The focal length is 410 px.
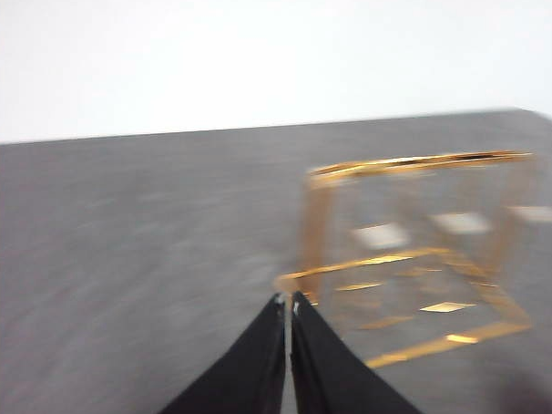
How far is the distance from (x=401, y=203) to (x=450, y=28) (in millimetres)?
478

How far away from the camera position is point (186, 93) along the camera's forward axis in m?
0.741

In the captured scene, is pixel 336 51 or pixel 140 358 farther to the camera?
pixel 336 51

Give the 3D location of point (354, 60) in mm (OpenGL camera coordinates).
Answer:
(160, 297, -837)

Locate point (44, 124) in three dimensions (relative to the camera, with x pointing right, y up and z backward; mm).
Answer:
(-375, 134, -685)

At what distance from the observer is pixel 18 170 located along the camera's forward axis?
62.5 cm

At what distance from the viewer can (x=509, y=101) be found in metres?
1.036

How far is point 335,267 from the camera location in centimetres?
50.2

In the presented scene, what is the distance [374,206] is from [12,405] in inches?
19.21

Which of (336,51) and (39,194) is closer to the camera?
(39,194)

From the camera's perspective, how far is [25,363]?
371 millimetres

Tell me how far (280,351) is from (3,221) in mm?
545

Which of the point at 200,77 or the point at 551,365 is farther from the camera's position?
the point at 200,77

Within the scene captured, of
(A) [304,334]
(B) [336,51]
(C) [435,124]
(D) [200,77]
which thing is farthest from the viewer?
(C) [435,124]

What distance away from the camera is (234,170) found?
67.9cm

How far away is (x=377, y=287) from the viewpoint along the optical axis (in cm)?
48.0

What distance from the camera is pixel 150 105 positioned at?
0.730 meters

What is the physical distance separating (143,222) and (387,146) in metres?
0.490

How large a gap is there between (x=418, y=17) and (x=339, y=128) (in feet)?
0.881

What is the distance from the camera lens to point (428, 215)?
0.616 meters

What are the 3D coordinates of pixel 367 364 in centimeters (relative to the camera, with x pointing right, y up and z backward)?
(8.8, -15.1, -39.5)

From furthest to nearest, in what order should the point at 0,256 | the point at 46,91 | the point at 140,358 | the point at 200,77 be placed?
the point at 200,77 > the point at 46,91 > the point at 0,256 > the point at 140,358

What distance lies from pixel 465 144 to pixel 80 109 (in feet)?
2.397
